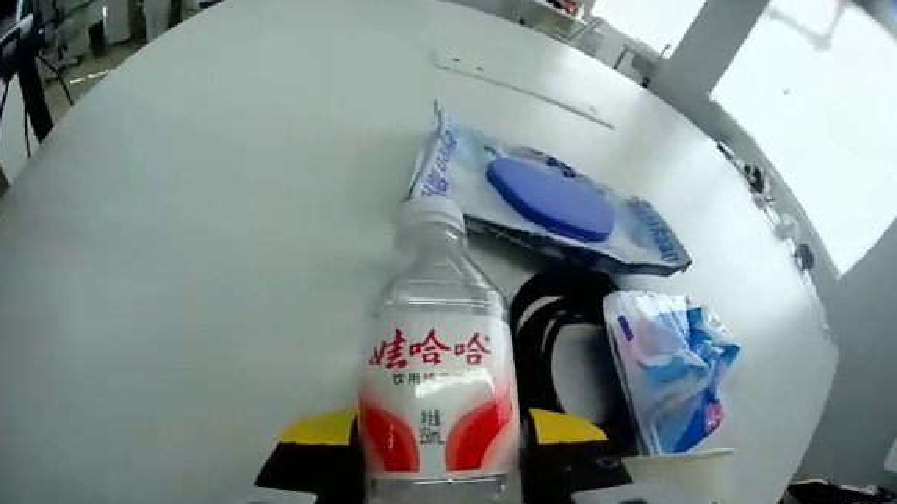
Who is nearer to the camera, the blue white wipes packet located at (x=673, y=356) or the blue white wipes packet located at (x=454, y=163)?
the blue white wipes packet located at (x=673, y=356)

